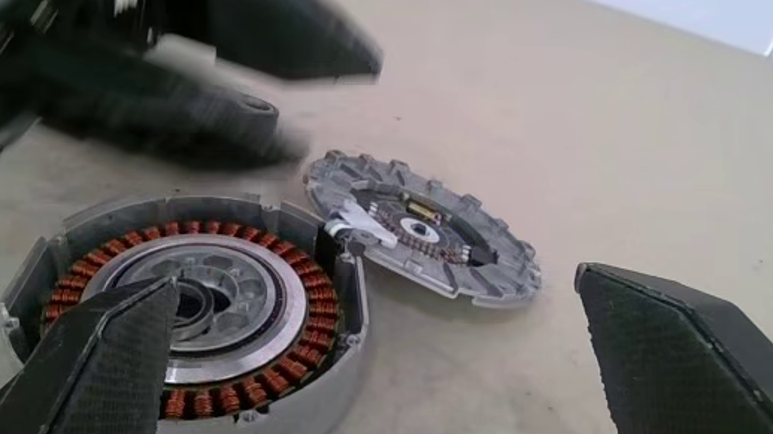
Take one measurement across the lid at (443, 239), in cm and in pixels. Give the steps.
True size: about 7.3 cm
Edges: (308, 173), (539, 286)
Size in the image = sqrt((539 - 308)^2 + (286 - 173)^2) = 257 px
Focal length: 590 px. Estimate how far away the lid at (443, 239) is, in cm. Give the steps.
Distance from the camera = focal length * true size / size in the image = 590 * 7.3 / 257 = 16.8 cm
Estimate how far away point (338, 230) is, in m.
0.149
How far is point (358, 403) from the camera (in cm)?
14.0
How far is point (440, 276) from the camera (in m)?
0.152
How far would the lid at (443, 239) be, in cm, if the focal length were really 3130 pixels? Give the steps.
Distance from the camera = focal length * true size / size in the image = 3130 * 7.3 / 257 = 88.9 cm
